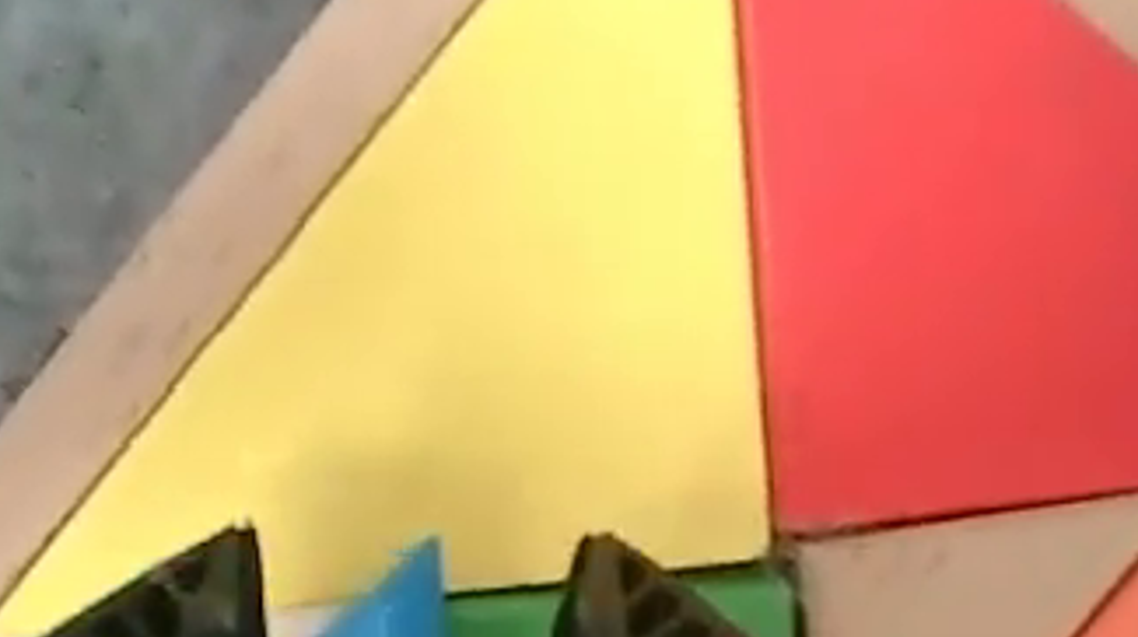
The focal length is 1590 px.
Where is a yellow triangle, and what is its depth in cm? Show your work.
Location: (467, 299)
Endpoints: (338, 182), (768, 524)
Size in the image = sqrt((768 - 338)**2 + (524 - 182)**2) = 549 px
Physical size ~ 4.7 cm
Distance = focal length * physical size / size in the image = 1590 * 4.7 / 549 = 13.6 cm
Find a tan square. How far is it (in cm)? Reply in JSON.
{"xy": [975, 631], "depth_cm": 14.1}
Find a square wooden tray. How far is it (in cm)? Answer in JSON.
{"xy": [292, 176], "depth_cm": 13.3}
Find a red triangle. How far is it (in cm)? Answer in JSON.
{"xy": [992, 229], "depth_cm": 13.4}
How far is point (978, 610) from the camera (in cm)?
14.0
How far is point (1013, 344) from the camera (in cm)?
13.5
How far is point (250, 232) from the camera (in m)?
0.13
